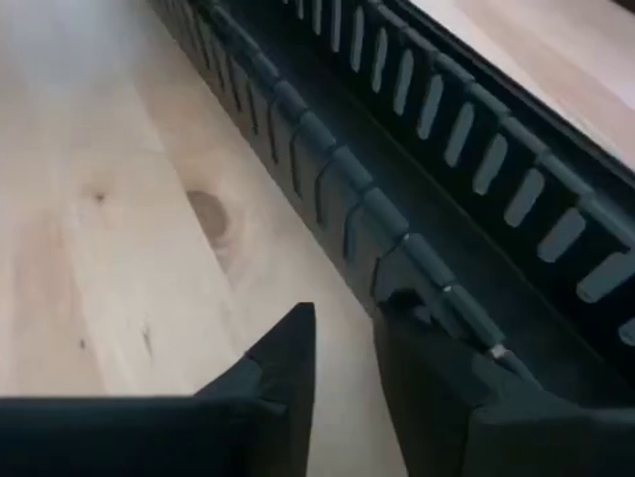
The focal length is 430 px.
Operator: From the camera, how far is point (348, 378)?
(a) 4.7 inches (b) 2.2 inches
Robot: (a)
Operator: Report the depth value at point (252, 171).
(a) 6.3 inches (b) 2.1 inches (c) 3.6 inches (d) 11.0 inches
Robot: (a)
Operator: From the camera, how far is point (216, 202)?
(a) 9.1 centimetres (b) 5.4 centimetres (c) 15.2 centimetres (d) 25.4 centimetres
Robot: (c)
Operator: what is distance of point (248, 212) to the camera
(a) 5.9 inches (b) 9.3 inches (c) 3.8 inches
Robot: (a)
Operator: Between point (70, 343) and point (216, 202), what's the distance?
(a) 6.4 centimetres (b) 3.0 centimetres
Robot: (a)
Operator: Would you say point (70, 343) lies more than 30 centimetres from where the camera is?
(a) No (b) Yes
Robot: (a)
